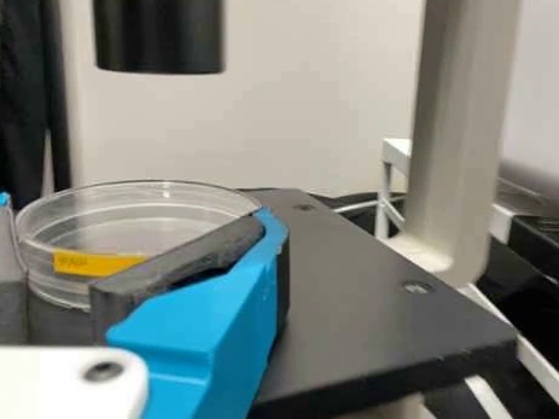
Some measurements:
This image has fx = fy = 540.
Prompt: How far does the camera sit from the surface at (472, 354)? In centimetres, please. Answer in JSON.
Response: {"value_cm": 17.3}

Prompt: Report the point-to-point distance between the surface at (415, 390) and the surface at (469, 186). In centimetres, please. Answer in JSON.
Response: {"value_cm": 10.6}

Prompt: Distance of the surface at (178, 48) relative to the surface at (508, 6)? In centimetres, please. Answer in JSON.
Response: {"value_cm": 14.5}

